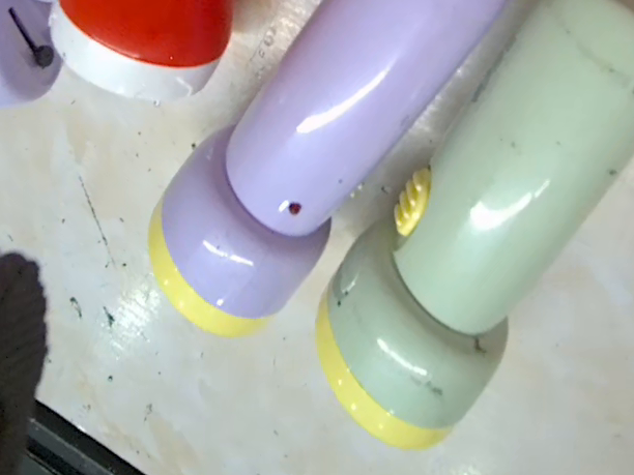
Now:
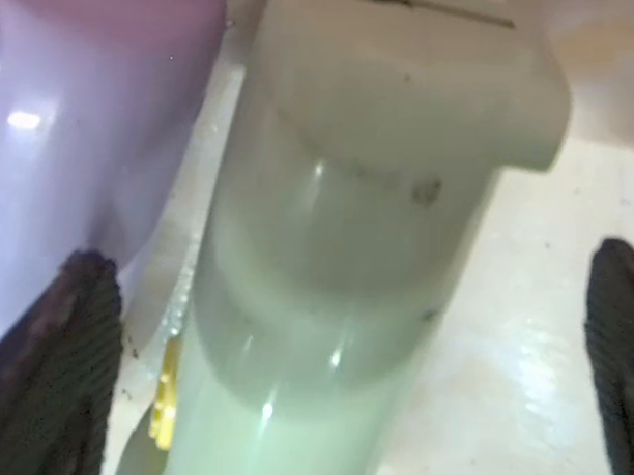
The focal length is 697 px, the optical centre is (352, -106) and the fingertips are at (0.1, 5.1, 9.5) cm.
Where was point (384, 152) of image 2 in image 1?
[624, 64]
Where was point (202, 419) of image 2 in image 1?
[450, 210]
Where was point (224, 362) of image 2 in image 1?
[486, 171]
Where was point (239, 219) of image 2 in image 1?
[523, 87]
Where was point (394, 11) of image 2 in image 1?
out of view
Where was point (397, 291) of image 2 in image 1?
[606, 148]
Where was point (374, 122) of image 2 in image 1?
[622, 47]
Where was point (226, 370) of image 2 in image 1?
[489, 173]
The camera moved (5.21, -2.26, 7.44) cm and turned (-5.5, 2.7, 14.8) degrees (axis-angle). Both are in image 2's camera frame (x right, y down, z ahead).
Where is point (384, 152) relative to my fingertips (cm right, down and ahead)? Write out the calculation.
Match in image 1: (624, 64)
Lens distortion: small
Corrected for the turn = (624, 64) rotated by (5.5, -2.7, -14.8) degrees = (608, -75)
Parallax in y = -75 - 152 = -227 px
Pixels from centre = -75 - (-106) = 31 px
Depth = (focal length × move down - pixels from centre × move ahead) / parallax = (697 × (-2.26) - 31 × 7.44) / (-227) = (-1575.22 - 230.64) / (-227) = -1805.86 / (-227) = 8.0 cm
Right of the camera ≈ 0.4 cm
Down from the camera ≈ 2.8 cm
Offset = (right, down, depth) - fingertips = (0.4, 2.8, 8.0) - (0.1, 5.1, 9.5) = (0.3, -2.3, -1.5) cm
If I closed now, would that point be between the fingertips? no
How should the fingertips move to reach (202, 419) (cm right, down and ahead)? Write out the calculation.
Match in image 1: (450, 210)
Lens distortion: small
Corrected for the turn = (450, 210) rotated by (5.5, -2.7, -14.8) degrees = (480, 102)
Parallax in y = 102 - 419 = -317 px
Pixels from centre = 102 - (-106) = 208 px
Depth = (focal length × move down - pixels from centre × move ahead) / parallax = (697 × (-2.26) - 208 × 7.44) / (-317) = (-1575.22 - 1547.52) / (-317) = -3122.74 / (-317) = 9.9 cm
Right of the camera ≈ -2.1 cm
Down from the camera ≈ 7.0 cm
Offset = (right, down, depth) - fingertips = (-2.1, 7.0, 9.9) - (0.1, 5.1, 9.5) = (-2.2, 1.9, 0.4) cm
If I closed now, would that point be between the fingertips? no
